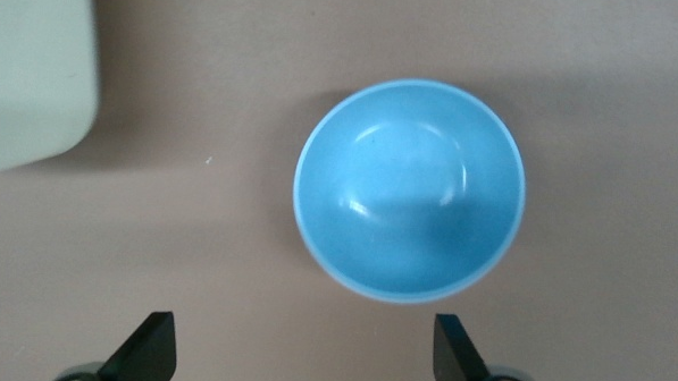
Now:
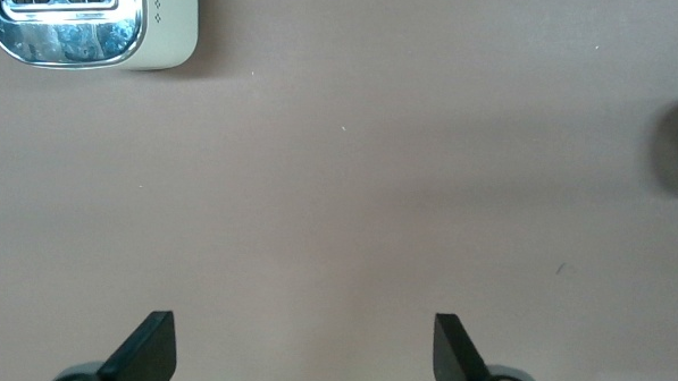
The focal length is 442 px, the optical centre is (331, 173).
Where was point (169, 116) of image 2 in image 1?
[61, 236]
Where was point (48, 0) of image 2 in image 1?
out of view
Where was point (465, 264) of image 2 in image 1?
out of view
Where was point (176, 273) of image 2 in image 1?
out of view
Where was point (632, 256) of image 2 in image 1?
out of view
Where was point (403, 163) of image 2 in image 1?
[484, 315]
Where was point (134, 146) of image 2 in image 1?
[2, 288]
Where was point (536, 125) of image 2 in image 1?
out of view
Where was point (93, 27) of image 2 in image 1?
out of view
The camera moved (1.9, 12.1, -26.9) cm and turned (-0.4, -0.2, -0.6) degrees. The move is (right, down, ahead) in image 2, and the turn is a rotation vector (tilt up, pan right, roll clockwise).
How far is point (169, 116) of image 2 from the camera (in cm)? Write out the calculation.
Match in image 1: (61, 236)
Lens distortion: small
Without the rotation = (61, 236) rotated by (0.4, 0.2, 0.6) degrees = (63, 230)
Disparity in y = 230 − 116 = 114 px
Pixels from centre = 230 − 173 = 57 px
Depth = (focal length × move down − pixels from centre × move ahead) ÷ disparity = (442 × 12.1 − 57 × (-26.9)) ÷ 114 = (5348.2 − (-1533.3)) ÷ 114 = 6881.5 ÷ 114 = 60.4 cm
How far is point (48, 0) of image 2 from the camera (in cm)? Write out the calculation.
Match in image 1: out of view, so can't triangulate
Depth by eye ≈ 41.5 cm
